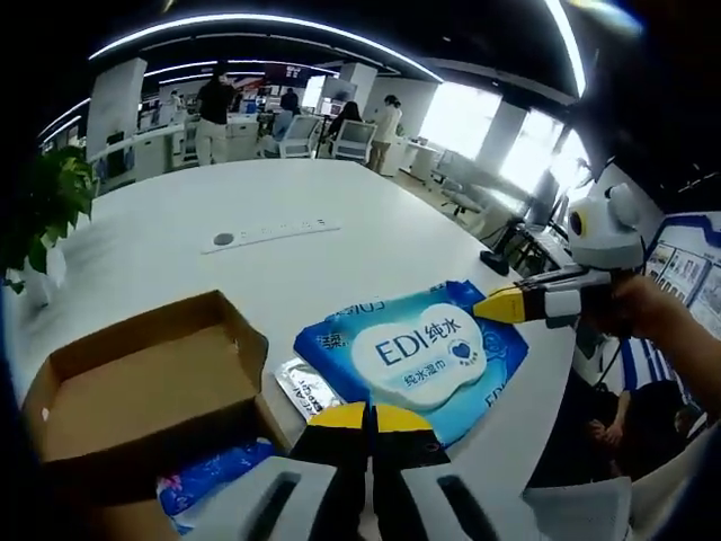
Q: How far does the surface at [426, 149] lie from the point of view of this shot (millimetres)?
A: 3699 millimetres
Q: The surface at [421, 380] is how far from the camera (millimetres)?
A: 143 millimetres
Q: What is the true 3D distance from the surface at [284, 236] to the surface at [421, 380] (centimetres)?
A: 38.0 centimetres
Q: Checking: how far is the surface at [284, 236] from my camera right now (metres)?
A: 0.422 metres
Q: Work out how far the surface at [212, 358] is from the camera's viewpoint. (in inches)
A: 6.6 inches
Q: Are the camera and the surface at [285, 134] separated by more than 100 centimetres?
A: yes
